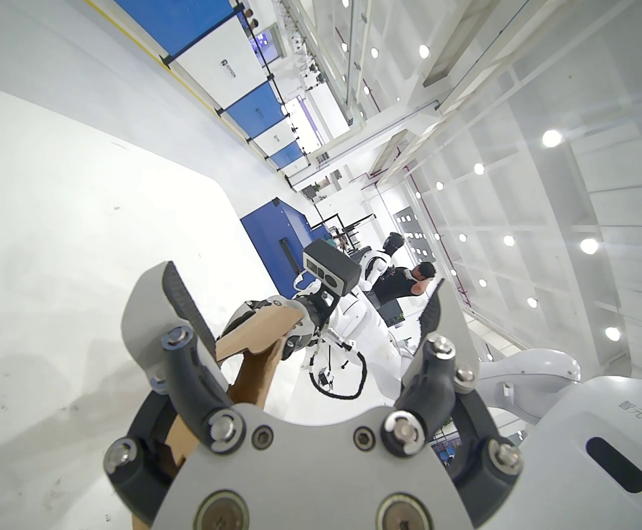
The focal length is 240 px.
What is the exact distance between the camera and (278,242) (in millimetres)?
811

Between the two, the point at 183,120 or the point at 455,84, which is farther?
the point at 455,84

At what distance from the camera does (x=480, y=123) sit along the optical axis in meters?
4.539

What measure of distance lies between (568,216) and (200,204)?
5.632 meters

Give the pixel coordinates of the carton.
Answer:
(250,335)

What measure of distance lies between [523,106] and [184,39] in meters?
5.008

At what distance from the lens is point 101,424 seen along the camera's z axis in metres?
0.198

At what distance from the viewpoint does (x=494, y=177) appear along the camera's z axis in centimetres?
484.0

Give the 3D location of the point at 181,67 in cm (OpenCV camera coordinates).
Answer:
(-166.8, -260.5, 289.4)

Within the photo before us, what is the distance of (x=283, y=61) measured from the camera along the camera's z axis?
5483mm

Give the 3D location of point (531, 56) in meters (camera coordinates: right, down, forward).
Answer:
(3.206, -3.134, 3.081)

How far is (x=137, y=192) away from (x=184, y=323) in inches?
16.40

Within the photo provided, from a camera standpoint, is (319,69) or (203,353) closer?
(203,353)

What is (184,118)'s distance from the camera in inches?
99.52

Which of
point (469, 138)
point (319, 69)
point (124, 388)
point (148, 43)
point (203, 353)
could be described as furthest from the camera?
point (319, 69)

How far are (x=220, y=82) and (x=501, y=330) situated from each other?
8.452m

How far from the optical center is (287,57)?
5477 mm

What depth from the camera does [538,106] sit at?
337.6 cm
